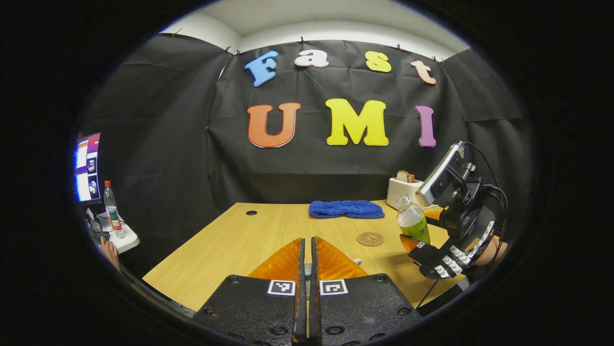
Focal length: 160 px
(1) So how far away from us is point (279, 143) in this picture?
A. 40.4 cm
B. 78.8 cm
Solution: B
(2) Depth of point (284, 196) from the viewer?
A. 80.0 cm
B. 43.4 cm
Solution: A
(3) distance from camera to point (198, 162)?
A. 72.1 cm
B. 103.0 cm
Solution: A
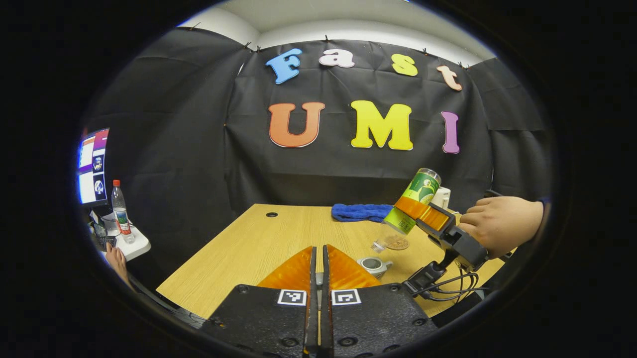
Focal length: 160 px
(4) So how far away from us is point (295, 132) in this picture?
A. 79.4 cm
B. 20.7 cm
C. 155.5 cm
D. 40.6 cm
Solution: A
(5) Depth of point (394, 170) from the viewer?
A. 124.0 cm
B. 45.7 cm
C. 75.2 cm
Solution: C
(6) distance from camera to point (446, 132)?
A. 142.5 cm
B. 65.7 cm
Solution: B
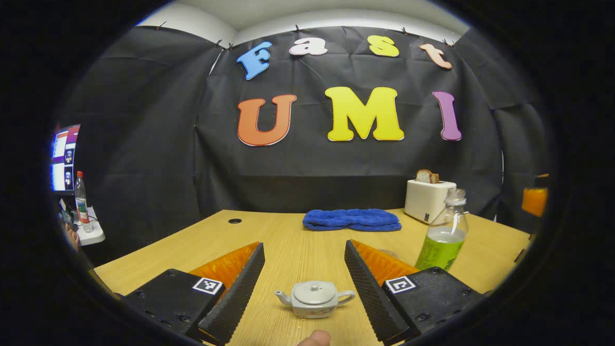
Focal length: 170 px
(7) So how far away from us is point (179, 145) in this picture?
A. 67.1 cm
B. 141.4 cm
Solution: A
(8) Depth of point (297, 155) from the viewer?
A. 130.5 cm
B. 70.8 cm
Solution: B
(9) distance from camera to point (443, 196)?
A. 27.6 cm
B. 80.8 cm
C. 56.5 cm
D. 39.5 cm
Solution: D
